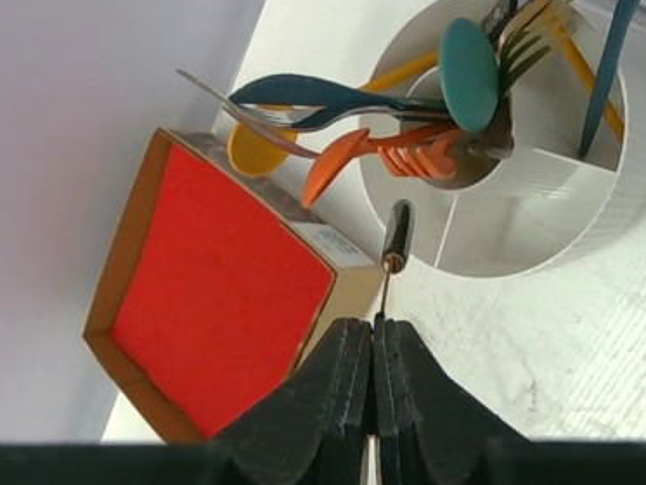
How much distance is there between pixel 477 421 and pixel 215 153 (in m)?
0.47

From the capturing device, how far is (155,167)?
1.833 feet

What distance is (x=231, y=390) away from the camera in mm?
544

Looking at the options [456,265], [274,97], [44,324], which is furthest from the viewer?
[44,324]

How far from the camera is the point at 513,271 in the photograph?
1.114 feet

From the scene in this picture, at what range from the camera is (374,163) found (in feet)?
1.25

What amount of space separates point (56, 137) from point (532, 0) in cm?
38.4

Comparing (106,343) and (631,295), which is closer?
(631,295)

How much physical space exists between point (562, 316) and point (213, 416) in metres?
0.29

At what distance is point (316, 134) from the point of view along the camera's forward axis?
0.52 m

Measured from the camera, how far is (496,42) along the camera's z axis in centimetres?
24.9

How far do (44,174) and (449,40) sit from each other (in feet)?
1.25

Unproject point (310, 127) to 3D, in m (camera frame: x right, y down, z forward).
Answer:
(-0.005, -0.051, 0.303)

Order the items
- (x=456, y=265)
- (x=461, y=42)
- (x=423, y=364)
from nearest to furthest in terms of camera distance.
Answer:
(x=423, y=364), (x=461, y=42), (x=456, y=265)

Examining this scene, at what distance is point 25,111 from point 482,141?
35.1cm

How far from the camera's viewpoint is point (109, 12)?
0.49 m

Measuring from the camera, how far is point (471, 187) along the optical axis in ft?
1.02

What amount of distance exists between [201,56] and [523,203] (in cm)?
30.4

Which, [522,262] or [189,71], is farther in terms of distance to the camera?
[189,71]

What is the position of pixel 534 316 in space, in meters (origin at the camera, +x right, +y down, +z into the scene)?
(0.132, 0.046, 0.416)

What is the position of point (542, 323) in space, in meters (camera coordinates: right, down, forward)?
(0.136, 0.050, 0.412)

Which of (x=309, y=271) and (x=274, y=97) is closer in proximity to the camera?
(x=274, y=97)

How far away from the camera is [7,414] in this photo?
2.070ft
